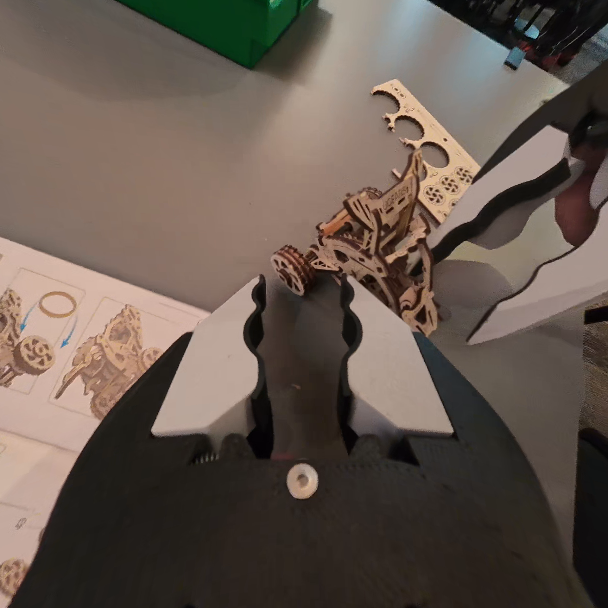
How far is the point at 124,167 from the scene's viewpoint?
179 millimetres

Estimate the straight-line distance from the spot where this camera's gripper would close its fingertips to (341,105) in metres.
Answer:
0.200

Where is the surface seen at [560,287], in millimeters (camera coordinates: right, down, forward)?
(114, -8, 113)

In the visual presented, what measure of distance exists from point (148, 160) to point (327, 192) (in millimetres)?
134

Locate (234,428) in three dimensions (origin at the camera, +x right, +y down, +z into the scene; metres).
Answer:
(-0.018, 0.033, 0.067)

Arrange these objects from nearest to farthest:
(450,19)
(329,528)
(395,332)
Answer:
(329,528)
(395,332)
(450,19)

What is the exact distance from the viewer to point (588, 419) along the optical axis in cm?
100.3

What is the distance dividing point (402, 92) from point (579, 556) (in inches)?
15.70

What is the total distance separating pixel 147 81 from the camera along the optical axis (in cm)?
20.6

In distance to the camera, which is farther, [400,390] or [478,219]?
[478,219]

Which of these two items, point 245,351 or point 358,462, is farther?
point 245,351

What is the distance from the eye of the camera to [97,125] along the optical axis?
18.5 centimetres

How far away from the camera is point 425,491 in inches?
1.88

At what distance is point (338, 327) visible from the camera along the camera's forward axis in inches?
6.93

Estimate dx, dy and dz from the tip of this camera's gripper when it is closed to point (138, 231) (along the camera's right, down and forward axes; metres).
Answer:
(-0.109, -0.032, 0.016)

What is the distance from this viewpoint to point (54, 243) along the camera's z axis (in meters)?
0.155

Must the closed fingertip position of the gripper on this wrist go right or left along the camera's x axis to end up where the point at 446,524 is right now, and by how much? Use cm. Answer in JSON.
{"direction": "right", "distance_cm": 2.4}

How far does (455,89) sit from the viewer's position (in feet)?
0.949

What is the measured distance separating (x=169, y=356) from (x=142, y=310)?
6.7 centimetres

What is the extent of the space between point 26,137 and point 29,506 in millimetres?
219

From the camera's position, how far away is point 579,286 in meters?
0.108

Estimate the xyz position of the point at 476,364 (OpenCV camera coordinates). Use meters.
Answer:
(0.128, 0.045, 0.189)

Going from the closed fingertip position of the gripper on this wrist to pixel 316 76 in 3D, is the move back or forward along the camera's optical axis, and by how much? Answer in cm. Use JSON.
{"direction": "forward", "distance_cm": 9.7}

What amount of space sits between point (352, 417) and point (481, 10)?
9.326 ft

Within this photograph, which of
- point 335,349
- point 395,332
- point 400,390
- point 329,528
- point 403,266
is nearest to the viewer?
point 329,528

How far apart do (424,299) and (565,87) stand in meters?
0.445

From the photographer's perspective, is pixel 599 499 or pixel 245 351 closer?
pixel 245 351
